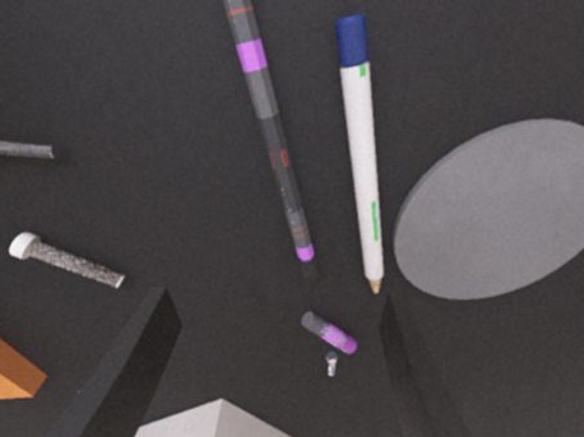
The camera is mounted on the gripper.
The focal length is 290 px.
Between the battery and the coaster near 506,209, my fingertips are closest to the battery.
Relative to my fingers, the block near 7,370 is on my left.
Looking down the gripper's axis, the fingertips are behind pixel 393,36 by 5.3 centimetres.
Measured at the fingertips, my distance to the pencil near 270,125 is 6.8 centimetres.
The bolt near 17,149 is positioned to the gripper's left.
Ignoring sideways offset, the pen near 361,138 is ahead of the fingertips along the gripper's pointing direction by 4.3 centimetres.
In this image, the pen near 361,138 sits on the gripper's right.
